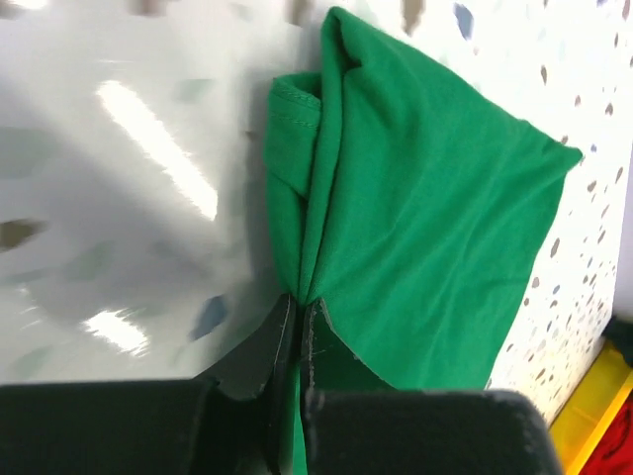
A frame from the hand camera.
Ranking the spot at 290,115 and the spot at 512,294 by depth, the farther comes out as the spot at 512,294.
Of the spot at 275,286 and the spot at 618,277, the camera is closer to the spot at 275,286.
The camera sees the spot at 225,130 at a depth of 0.137 m.
